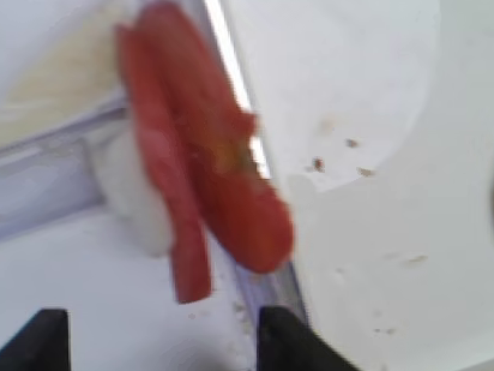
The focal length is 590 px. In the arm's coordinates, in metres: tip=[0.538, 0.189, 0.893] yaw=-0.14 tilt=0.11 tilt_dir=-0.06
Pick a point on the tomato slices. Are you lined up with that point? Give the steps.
Tomato slices: pixel (202, 201)
Where the gripper would land: (137, 227)
Gap right in the picture ≈ 0.020 m
Gap up in the picture ≈ 0.008 m
Picture right, in the arm's axes = (cos(yaw), sin(yaw)) = (cos(-0.14), sin(-0.14)) = (0.990, -0.140)
Picture up, in the arm's axes = (-sin(yaw), cos(yaw)) = (0.140, 0.990)
Move = gap right * picture right + gap up * picture up = 0.020 * (0.990, -0.140) + 0.008 * (0.140, 0.990) = (0.021, 0.005) m
New position = tip + move = (0.538, 0.189) + (0.021, 0.005) = (0.559, 0.194) m
Length of the move = sqrt(0.021^2 + 0.005^2) = 0.022 m
Lined up (within 0.02 m)? 0.022 >= 0.02, so no
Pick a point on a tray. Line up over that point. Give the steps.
Tray: pixel (339, 111)
Where the gripper would land: (137, 227)
Gap right in the picture ≈ 0.082 m
Gap up in the picture ≈ 0.026 m
Picture right, in the arm's axes = (cos(yaw), sin(yaw)) = (cos(-0.14), sin(-0.14)) = (0.990, -0.140)
Picture up, in the arm's axes = (-sin(yaw), cos(yaw)) = (0.140, 0.990)
Move = gap right * picture right + gap up * picture up = 0.082 * (0.990, -0.140) + 0.026 * (0.140, 0.990) = (0.085, 0.014) m
New position = tip + move = (0.538, 0.189) + (0.085, 0.014) = (0.623, 0.203) m
Length of the move = sqrt(0.085^2 + 0.014^2) = 0.086 m
Lined up before moving (within 0.02 m)? 0.086 >= 0.02, so no
